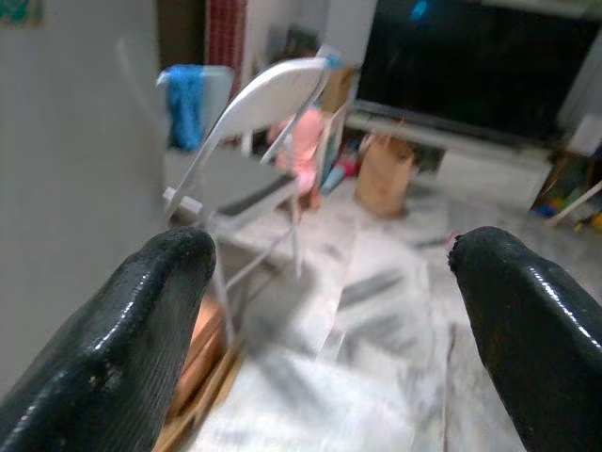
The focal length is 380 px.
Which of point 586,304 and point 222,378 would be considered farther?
point 222,378

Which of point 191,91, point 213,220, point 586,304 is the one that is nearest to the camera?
point 586,304

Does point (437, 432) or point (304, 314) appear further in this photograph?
point (304, 314)

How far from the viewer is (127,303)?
0.208 feet

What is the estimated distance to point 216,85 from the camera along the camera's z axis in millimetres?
1201

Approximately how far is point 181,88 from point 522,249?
108.4cm

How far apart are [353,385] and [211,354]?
1.241ft

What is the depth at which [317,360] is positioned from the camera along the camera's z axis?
3.420 ft

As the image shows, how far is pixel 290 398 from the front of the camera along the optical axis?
93.7 centimetres

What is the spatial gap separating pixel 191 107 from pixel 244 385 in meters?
0.770

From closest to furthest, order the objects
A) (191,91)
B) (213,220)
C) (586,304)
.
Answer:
(586,304)
(213,220)
(191,91)

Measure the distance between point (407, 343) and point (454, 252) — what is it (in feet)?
3.692

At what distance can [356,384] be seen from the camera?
0.994 meters

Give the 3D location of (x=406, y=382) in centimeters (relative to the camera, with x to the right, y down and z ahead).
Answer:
(28.3, 43.5, 101.7)

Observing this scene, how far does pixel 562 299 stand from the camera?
0.215ft

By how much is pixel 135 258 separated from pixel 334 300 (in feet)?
3.966

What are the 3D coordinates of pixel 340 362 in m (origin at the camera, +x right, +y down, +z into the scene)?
(0.106, 0.389, 1.046)

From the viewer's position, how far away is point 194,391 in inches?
33.86

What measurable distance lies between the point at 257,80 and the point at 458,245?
697mm

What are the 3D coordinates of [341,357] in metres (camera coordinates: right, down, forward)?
(0.113, 0.381, 1.060)

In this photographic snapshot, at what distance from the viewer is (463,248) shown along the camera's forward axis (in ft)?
0.336

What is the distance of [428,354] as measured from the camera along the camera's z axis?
1112mm
